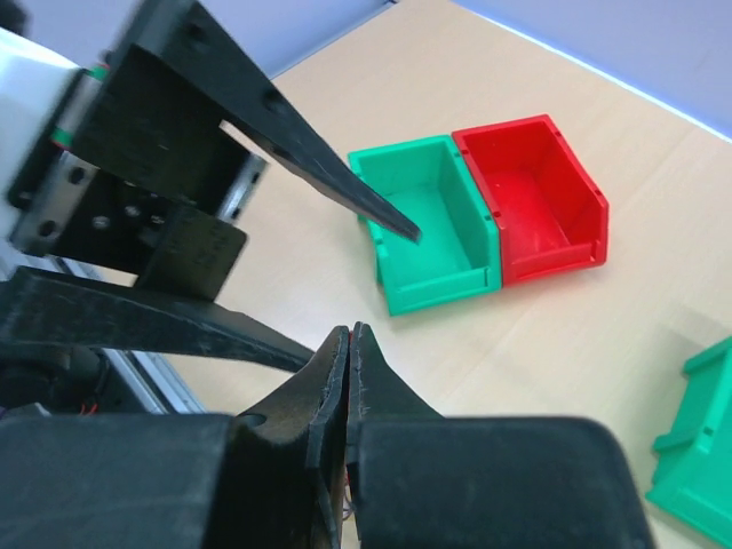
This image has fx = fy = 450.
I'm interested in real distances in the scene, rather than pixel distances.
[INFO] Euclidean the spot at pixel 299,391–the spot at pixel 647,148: 26.0 inches
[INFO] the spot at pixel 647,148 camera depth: 23.3 inches
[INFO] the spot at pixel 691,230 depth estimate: 20.7 inches
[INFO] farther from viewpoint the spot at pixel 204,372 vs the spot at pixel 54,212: The spot at pixel 204,372
